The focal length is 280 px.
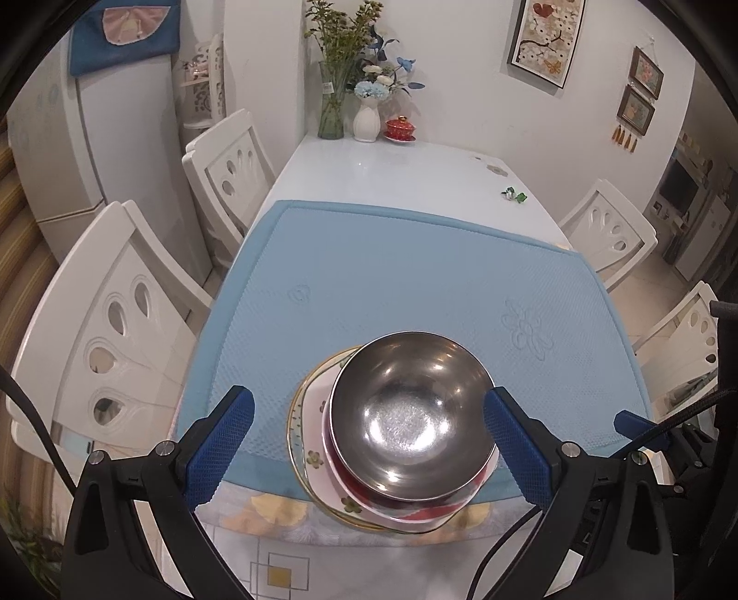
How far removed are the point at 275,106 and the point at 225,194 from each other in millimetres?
399

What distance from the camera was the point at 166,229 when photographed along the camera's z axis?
2.981 ft

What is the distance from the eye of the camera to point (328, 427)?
17.2cm

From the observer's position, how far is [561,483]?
0.172 ft

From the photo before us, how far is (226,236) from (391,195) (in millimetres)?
370

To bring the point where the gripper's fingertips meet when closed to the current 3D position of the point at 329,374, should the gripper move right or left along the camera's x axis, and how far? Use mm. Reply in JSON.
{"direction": "left", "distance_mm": 35}

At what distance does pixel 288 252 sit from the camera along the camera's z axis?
434 mm

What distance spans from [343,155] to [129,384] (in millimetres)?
769

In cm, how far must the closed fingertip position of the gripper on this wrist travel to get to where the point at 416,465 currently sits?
9.1

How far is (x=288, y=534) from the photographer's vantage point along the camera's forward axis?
7.96 inches

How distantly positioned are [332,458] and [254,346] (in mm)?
196

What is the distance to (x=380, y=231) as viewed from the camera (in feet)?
1.61

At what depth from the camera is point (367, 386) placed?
19.3 cm

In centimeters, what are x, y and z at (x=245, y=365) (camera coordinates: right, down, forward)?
(-14.1, 6.7, 30.6)

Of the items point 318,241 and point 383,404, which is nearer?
point 383,404

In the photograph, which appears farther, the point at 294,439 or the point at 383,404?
the point at 294,439

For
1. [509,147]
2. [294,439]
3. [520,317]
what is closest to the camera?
[294,439]

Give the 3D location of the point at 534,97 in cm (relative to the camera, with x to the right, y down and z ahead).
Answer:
(65.0, -81.6, 72.1)

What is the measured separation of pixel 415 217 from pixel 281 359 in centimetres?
37.7

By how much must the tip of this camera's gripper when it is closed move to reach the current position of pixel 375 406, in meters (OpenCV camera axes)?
(0.007, 0.035, 0.063)

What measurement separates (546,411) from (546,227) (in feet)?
1.81

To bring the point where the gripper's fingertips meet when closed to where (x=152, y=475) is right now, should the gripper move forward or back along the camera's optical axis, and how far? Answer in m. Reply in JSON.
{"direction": "back", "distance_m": 0.079}

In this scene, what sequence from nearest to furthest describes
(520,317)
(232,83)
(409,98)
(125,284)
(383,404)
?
1. (383,404)
2. (125,284)
3. (520,317)
4. (232,83)
5. (409,98)

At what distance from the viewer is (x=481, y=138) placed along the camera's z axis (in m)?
0.90

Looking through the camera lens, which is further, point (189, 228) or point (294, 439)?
point (189, 228)

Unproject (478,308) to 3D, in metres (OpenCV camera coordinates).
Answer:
(0.169, 0.000, 0.405)

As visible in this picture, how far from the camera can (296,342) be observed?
33.7 cm
